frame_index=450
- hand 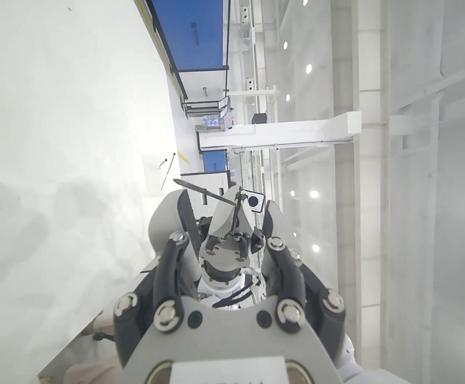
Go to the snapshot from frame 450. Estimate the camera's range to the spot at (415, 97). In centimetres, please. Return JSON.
{"estimate_cm": 258}

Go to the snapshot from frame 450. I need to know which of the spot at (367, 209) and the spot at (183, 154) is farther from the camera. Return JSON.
{"estimate": "spot at (367, 209)"}

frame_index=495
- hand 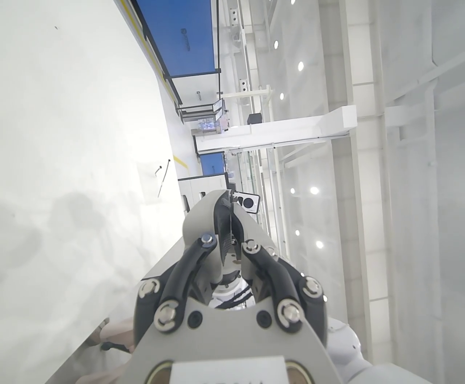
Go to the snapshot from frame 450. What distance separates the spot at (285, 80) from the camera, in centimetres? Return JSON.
{"estimate_cm": 488}

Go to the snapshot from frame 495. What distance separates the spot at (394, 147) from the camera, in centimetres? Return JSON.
{"estimate_cm": 300}

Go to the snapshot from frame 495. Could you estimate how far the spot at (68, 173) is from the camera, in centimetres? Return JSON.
{"estimate_cm": 19}

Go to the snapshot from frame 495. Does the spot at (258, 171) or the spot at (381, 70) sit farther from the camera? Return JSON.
{"estimate": "spot at (258, 171)"}

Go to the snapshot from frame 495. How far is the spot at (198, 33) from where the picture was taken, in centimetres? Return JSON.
{"estimate_cm": 199}

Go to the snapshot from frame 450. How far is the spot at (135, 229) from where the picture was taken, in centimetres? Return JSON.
{"estimate_cm": 29}

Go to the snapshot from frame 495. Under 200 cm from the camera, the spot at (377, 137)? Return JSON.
{"estimate": false}

